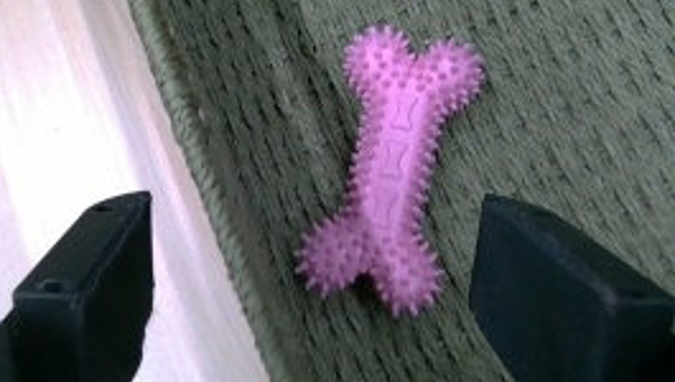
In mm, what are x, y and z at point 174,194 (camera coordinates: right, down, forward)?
(-78, 2, 257)

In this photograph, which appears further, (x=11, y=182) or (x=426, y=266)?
(x=11, y=182)

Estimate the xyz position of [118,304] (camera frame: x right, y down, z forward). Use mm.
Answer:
(-32, 17, 78)

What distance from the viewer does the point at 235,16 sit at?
0.271 m

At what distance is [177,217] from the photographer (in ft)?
0.838

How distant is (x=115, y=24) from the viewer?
0.274 m

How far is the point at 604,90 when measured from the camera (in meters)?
0.262

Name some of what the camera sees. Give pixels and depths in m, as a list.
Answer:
- pink spiky bone-shaped toy (388, 182): 0.226 m

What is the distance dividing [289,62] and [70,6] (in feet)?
0.407

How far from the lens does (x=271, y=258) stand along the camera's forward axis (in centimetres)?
24.8

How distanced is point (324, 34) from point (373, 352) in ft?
0.487

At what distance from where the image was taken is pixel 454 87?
237 millimetres

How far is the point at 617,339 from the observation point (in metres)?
0.072

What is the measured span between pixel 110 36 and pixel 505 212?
0.243 m

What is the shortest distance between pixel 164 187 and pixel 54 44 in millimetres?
101

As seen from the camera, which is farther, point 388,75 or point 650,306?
point 388,75

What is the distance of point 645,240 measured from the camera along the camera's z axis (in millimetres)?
250

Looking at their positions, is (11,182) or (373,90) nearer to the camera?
(373,90)
